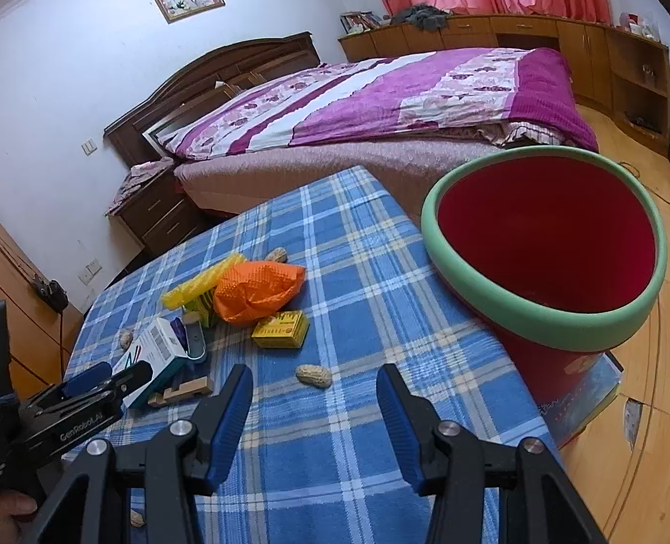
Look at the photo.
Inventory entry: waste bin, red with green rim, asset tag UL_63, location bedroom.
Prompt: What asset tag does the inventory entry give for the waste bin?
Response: UL_63

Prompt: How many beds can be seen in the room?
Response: There is one bed.

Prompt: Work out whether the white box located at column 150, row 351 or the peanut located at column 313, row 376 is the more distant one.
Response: The white box.

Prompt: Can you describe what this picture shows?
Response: A bedroom seen from a gripper camera, with small items and peanuts on a blue plaid cloth, a large red bin with a green rim beside it, and a bed with purple and white bedding behind.

